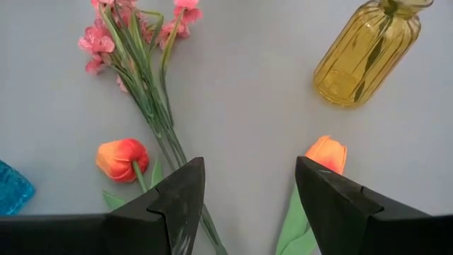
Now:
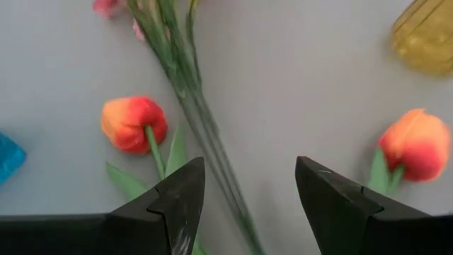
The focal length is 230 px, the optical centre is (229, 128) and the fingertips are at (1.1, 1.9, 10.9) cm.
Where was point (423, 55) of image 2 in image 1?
[333, 94]
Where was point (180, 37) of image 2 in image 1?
[156, 89]
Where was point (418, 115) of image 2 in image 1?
[324, 140]
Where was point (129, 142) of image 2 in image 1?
[120, 173]
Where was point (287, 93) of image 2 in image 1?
[238, 127]
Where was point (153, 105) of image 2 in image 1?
[138, 145]
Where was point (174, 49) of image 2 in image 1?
[151, 100]
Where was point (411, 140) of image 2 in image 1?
[319, 159]
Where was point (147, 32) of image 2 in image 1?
[129, 87]
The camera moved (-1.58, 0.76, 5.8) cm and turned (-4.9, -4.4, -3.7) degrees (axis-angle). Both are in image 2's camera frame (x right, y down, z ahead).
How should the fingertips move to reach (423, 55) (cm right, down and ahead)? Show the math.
Same point in image 1: (333, 94)
Lens distortion: small
With the camera's turn undone = (333, 94) rotated by (4.9, 4.4, 3.7) degrees = (360, 80)
Disparity in x = 360 - 423 = -63 px
Pixels from centre = 360 - 229 = 131 px
Depth = (focal length * move right - pixels from centre * move ahead) / disparity = (230 * (-1.58) - 131 * 5.8) / (-63) = (-363.4 - 759.8) / (-63) = -1123.2 / (-63) = 17.8 cm
Right of the camera ~ 15.3 cm
Down from the camera ~ -5.7 cm
Offset = (right, down, depth) - fingertips = (15.3, -5.7, 17.8) - (1.1, 1.9, 10.9) = (14.2, -7.6, 6.9) cm
Between the fingers? no
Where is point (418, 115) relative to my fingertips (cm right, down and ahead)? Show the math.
Same point in image 1: (324, 140)
Lens distortion: small
With the camera's turn undone = (324, 140) rotated by (4.9, 4.4, 3.7) degrees = (345, 127)
Disparity in x = 345 - 418 = -73 px
Pixels from centre = 345 - 229 = 116 px
Depth = (focal length * move right - pixels from centre * move ahead) / disparity = (230 * (-1.58) - 116 * 5.8) / (-73) = (-363.4 - 672.8) / (-73) = -1036.2 / (-73) = 14.2 cm
Right of the camera ~ 11.9 cm
Down from the camera ~ -0.8 cm
Offset = (right, down, depth) - fingertips = (11.9, -0.8, 14.2) - (1.1, 1.9, 10.9) = (10.8, -2.7, 3.3) cm
Between the fingers? no
